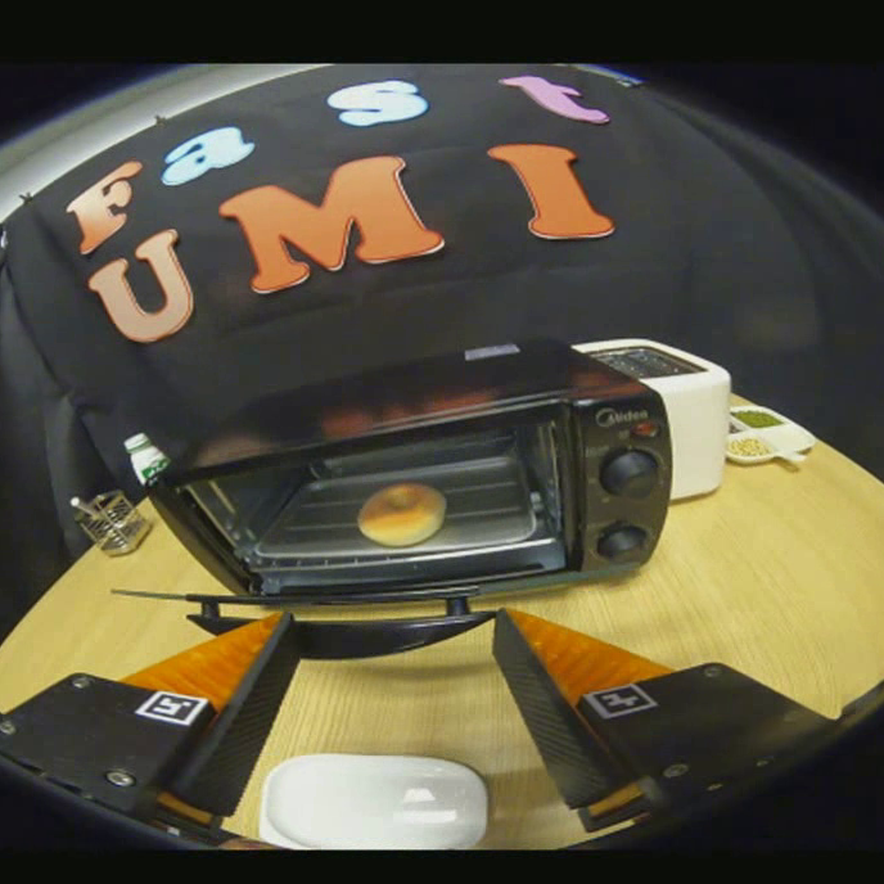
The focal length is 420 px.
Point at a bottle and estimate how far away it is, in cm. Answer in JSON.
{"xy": [147, 456], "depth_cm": 58.6}
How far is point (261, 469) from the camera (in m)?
0.269
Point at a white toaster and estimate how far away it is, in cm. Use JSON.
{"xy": [690, 411], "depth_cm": 29.7}
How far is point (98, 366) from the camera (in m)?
0.811
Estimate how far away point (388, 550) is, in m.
0.313
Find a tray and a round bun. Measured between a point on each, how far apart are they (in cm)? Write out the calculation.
Tray: pixel (330, 528), depth ≈ 36.6 cm
Round bun: pixel (402, 513), depth ≈ 32.8 cm
Difference across the image ≈ 6.6 cm
Depth difference = 36.6 - 32.8 = 3.8 cm
Total distance = √(difference across the image² + depth difference²) = √(6.6² + 3.8²) = 7.6 cm
